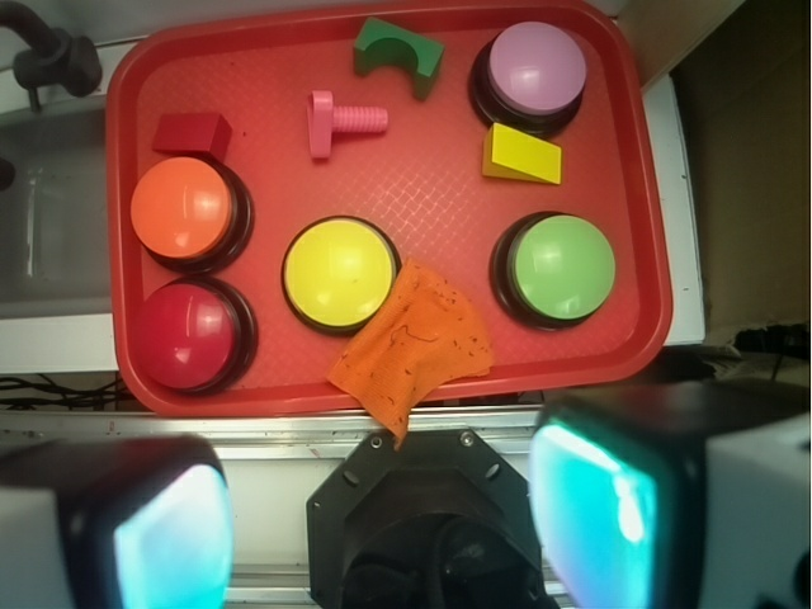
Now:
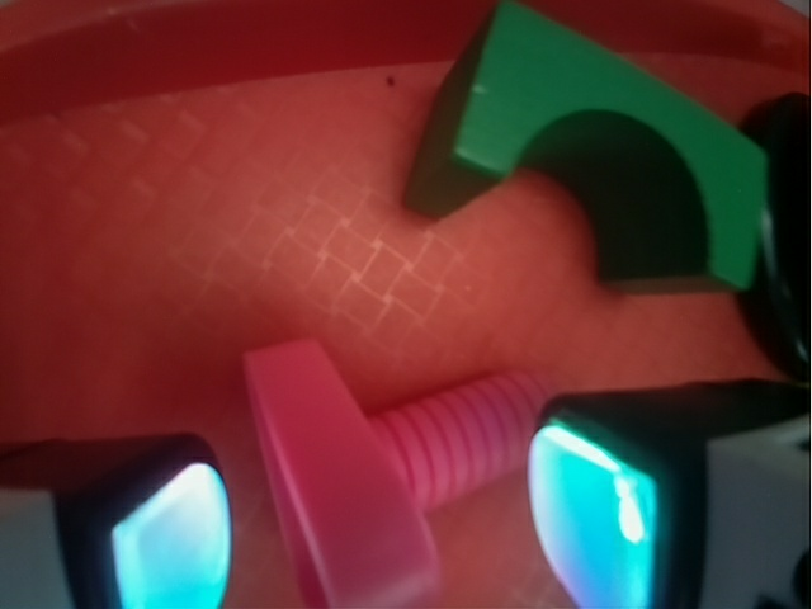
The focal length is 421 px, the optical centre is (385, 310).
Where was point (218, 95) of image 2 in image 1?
[309, 45]
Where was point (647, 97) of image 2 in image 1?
[404, 35]
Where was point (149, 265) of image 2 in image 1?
[287, 82]
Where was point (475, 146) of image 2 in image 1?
[357, 44]
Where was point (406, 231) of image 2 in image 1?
[354, 78]
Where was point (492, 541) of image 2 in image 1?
[371, 166]
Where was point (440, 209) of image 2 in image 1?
[361, 70]
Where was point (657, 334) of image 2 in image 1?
[435, 115]
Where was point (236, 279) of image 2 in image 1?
[308, 86]
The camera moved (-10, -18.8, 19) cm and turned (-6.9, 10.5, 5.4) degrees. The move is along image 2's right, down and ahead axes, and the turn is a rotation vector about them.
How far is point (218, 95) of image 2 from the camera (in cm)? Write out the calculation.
Match in image 1: (309, 45)
Lens distortion: too large to triangulate
Depth ≈ 7.9 cm
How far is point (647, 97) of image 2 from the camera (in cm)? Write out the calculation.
Match in image 1: (404, 35)
Lens distortion: too large to triangulate
Depth ≈ 6.6 cm
